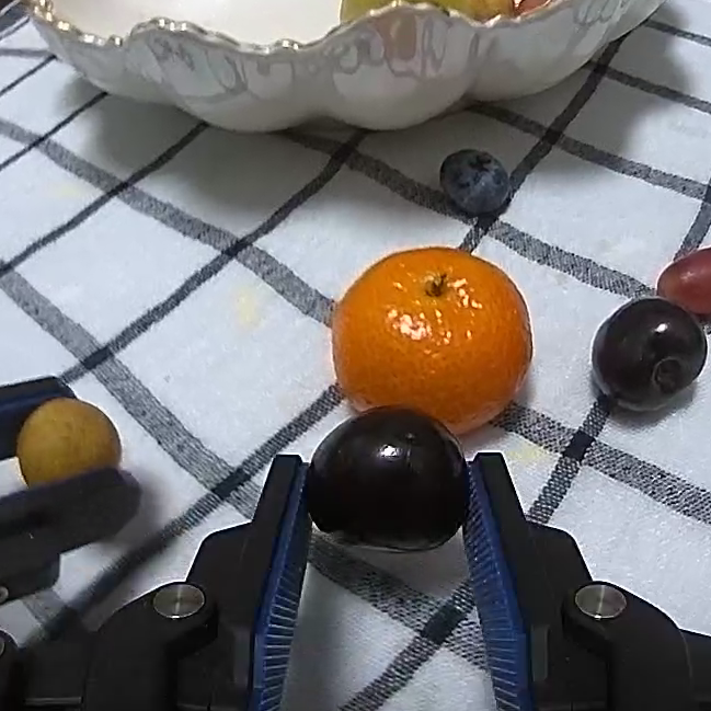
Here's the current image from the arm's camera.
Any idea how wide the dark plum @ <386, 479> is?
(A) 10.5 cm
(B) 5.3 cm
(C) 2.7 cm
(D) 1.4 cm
C
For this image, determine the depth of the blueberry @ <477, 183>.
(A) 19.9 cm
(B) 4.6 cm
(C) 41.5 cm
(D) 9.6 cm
A
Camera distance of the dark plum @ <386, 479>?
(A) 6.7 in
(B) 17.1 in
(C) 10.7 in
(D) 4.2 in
D
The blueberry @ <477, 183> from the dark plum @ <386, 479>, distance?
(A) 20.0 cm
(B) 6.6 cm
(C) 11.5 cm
C
